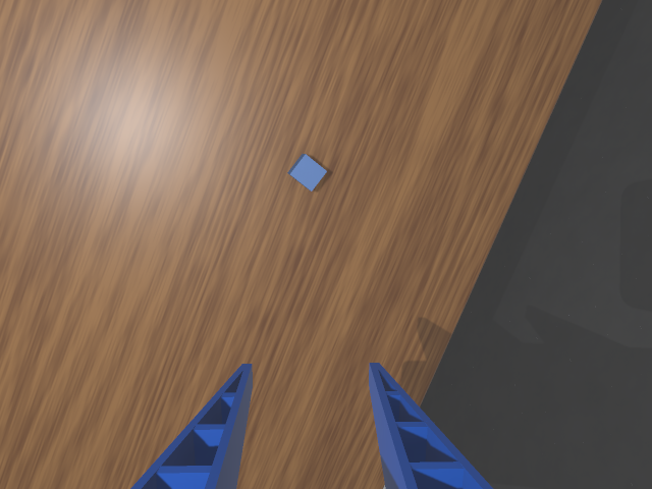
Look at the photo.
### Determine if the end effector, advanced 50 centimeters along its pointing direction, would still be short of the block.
no

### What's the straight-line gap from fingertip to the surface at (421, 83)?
31.2 centimeters

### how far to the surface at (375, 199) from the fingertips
27.9 centimeters

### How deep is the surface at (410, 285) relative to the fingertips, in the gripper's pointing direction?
27.2 centimeters

